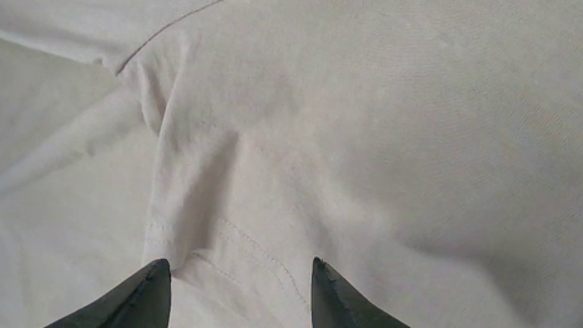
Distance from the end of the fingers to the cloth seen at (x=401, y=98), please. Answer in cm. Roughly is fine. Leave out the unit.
8

